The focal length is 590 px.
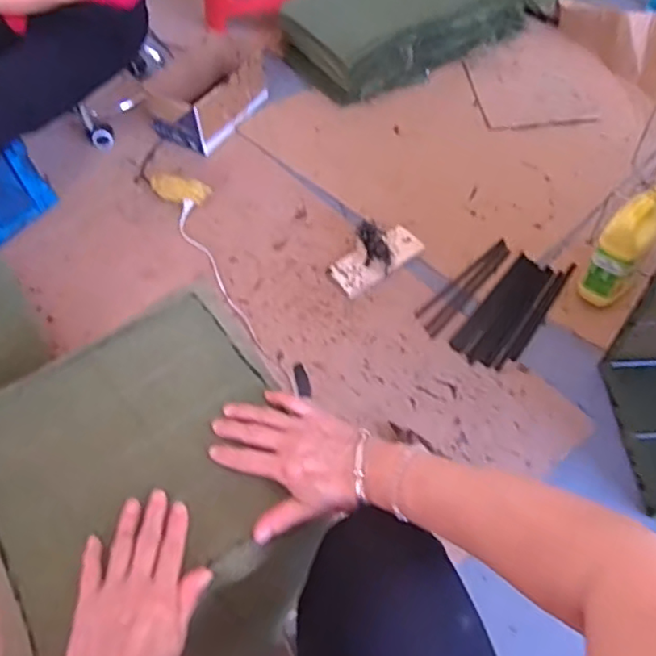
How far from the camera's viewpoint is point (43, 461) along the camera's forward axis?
1.840ft

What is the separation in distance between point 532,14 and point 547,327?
1068mm

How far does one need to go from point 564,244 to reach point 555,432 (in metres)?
0.409

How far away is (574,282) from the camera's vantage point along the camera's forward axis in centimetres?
113.5

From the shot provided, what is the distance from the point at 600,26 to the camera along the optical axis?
1.492m

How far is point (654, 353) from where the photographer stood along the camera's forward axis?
40.53 inches

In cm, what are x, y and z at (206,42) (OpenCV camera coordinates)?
(-30.8, -72.3, 144.6)

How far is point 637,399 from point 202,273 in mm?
829

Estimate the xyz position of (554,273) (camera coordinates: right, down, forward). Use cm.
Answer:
(43.9, -10.7, 114.5)

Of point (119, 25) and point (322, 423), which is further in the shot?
point (119, 25)

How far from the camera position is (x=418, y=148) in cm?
138.7

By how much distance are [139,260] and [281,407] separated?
0.731 metres

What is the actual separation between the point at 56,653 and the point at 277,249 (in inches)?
34.82

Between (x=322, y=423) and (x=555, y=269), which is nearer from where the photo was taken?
(x=322, y=423)

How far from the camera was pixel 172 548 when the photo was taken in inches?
19.63

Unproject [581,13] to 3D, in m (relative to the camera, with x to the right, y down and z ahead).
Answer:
(0.668, -0.830, 1.523)

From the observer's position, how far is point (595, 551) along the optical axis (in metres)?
0.341

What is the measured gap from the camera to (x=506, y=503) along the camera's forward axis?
418 mm

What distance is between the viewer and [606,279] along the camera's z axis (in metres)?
1.029

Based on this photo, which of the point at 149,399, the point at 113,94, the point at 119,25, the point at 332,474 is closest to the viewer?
the point at 332,474

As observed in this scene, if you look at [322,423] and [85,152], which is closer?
[322,423]

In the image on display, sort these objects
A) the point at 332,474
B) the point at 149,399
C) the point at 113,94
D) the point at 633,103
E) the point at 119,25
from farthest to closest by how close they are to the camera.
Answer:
the point at 113,94 → the point at 633,103 → the point at 119,25 → the point at 149,399 → the point at 332,474

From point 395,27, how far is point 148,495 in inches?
48.46
